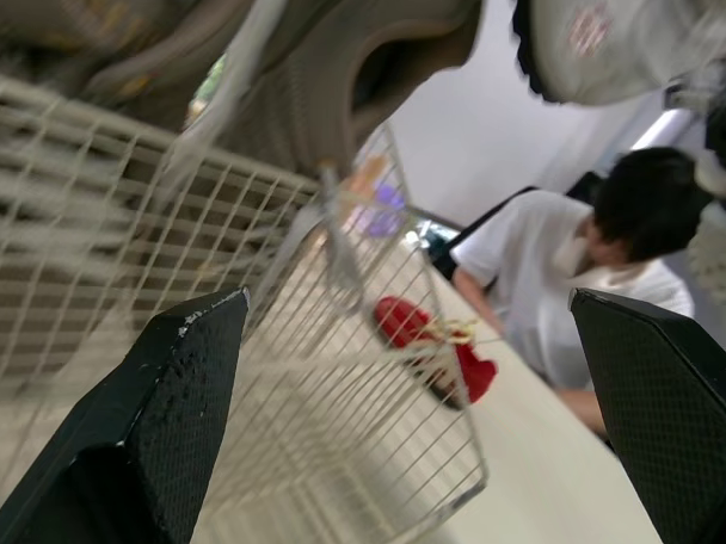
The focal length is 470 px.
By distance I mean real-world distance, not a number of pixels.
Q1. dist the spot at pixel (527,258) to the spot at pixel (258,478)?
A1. Approximately 89.7 centimeters.

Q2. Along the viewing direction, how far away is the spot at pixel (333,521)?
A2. The spot at pixel (333,521) sits about 28.8 centimeters away.

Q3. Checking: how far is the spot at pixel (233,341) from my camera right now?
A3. That's 9.3 centimeters.

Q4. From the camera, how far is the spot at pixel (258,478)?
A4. The depth is 27.8 centimeters.

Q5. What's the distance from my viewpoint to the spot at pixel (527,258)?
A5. That's 105.0 centimeters.

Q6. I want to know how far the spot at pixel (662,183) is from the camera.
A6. The camera is 82.3 centimeters from the spot at pixel (662,183).

